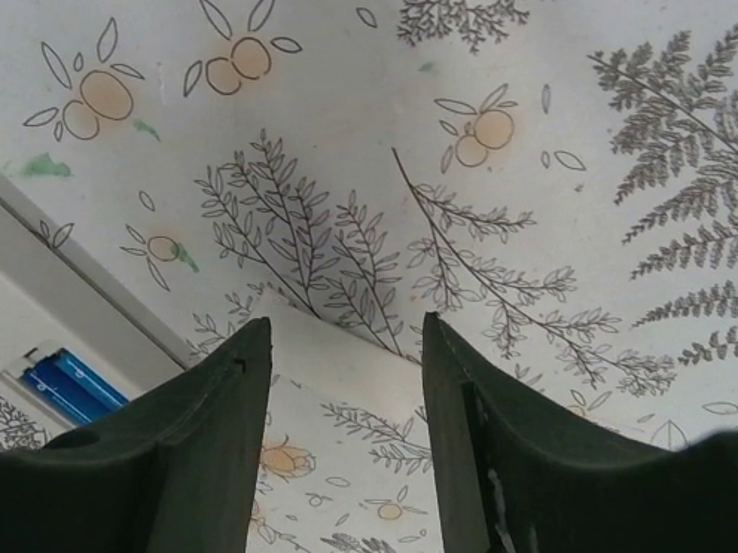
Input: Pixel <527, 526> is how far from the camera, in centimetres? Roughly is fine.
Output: 6 centimetres
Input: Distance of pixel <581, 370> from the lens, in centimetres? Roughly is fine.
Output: 19 centimetres
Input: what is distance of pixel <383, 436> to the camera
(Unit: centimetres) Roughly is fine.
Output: 20 centimetres
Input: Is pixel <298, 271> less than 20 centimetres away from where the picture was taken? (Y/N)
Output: Y
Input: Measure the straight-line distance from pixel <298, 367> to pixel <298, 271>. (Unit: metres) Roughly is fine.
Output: 0.04 metres
